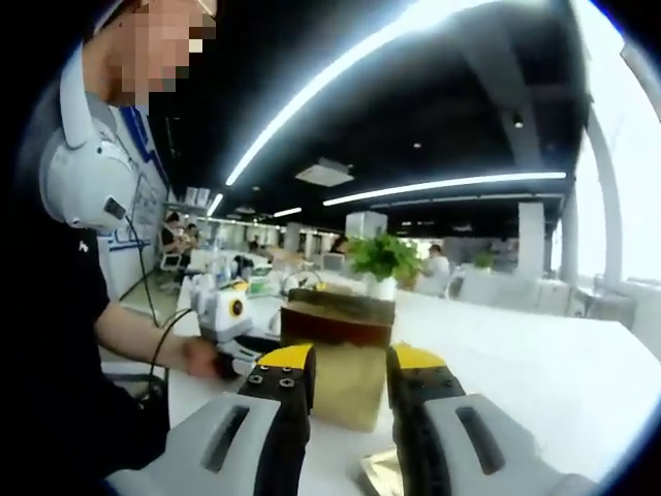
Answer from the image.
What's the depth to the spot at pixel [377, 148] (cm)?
Roughly 340.6 centimeters
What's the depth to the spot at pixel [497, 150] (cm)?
Roughly 272.2 centimeters
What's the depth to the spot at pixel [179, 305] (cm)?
Roughly 52.8 centimeters
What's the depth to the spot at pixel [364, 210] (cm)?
Roughly 601.3 centimeters
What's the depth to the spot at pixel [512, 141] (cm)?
Roughly 235.9 centimeters
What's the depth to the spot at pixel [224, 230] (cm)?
Roughly 531.3 centimeters
